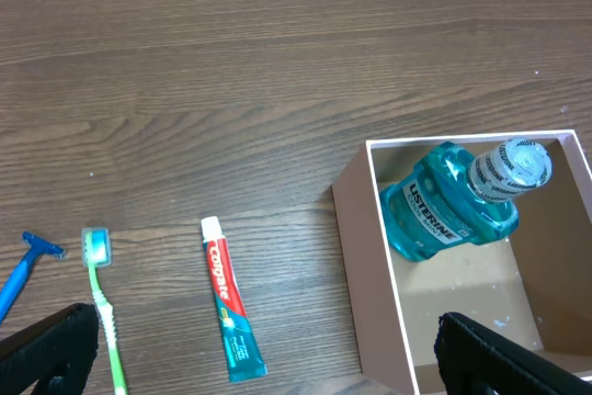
Operator: to get to the toothpaste tube, which way does the gripper go and how far on each axis
Give it in meters.
Robot: left 0.016, down 0.188, forward 0.140
Operator: The bottle: left or right of the hand?
Robot: right
Operator: How far across, left or right, is the green toothbrush from the jaws? Give it in meters.
Robot: left 0.156
Operator: Where's the blue razor relative to the claw, left or right?
Robot: left
